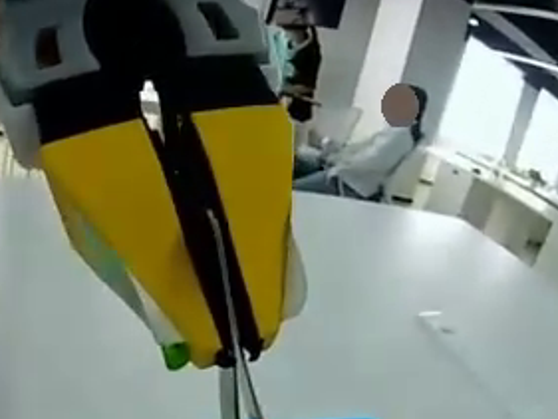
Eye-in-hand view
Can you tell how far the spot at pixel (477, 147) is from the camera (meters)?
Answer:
4.767
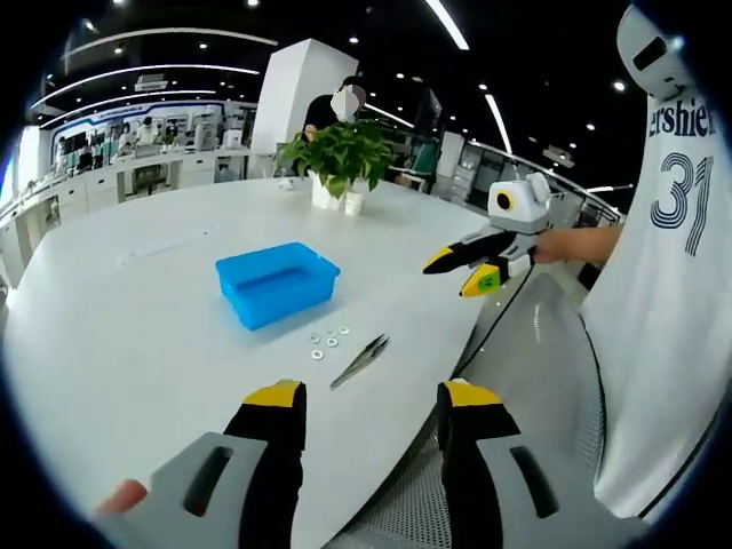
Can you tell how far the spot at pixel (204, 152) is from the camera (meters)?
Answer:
2.080
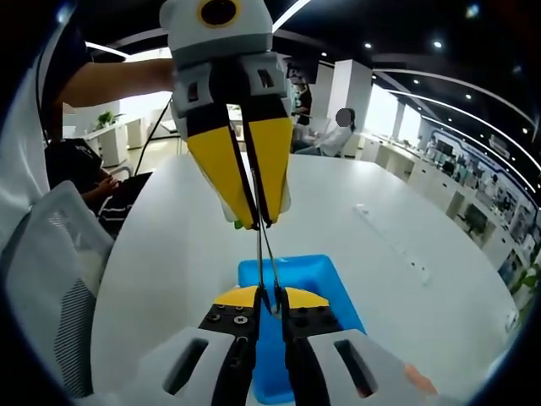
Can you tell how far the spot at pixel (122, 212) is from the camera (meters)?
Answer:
0.607
